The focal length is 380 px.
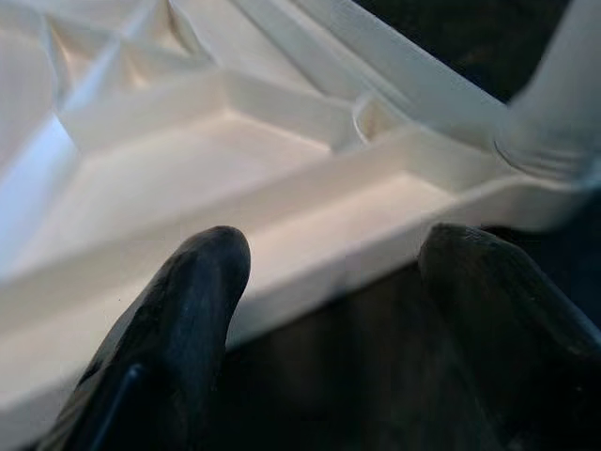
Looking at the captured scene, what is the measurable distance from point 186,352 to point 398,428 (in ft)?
0.286

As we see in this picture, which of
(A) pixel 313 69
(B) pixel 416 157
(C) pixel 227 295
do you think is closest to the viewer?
(C) pixel 227 295

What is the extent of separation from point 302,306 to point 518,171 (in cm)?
10.1

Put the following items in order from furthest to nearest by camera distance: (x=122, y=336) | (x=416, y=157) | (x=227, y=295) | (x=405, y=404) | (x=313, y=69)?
(x=313, y=69), (x=416, y=157), (x=405, y=404), (x=227, y=295), (x=122, y=336)

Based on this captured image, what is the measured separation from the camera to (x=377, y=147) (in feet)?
0.581

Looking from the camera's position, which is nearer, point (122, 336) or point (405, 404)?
point (122, 336)

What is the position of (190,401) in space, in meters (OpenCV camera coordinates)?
(-0.019, 0.029, 0.062)

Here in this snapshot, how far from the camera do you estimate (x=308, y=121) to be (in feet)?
0.646

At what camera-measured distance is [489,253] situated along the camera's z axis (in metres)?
0.075

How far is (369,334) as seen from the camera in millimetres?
140

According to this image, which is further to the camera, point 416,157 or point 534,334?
point 416,157

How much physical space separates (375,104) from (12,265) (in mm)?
181

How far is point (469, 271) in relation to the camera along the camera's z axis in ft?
0.259

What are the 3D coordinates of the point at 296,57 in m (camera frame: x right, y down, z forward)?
(-0.006, -0.108, 0.244)

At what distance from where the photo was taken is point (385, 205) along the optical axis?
0.555 ft

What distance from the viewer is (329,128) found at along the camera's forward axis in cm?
19.3

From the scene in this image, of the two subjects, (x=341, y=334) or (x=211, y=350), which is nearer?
(x=211, y=350)

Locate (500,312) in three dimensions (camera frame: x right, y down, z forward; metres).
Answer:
(0.035, 0.016, 0.068)

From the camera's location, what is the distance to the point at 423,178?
0.177 meters

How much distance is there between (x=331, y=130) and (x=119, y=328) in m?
0.151

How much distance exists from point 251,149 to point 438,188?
0.094m

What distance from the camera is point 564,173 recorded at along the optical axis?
14.5 centimetres

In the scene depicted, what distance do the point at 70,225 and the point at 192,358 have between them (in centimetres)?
13.7
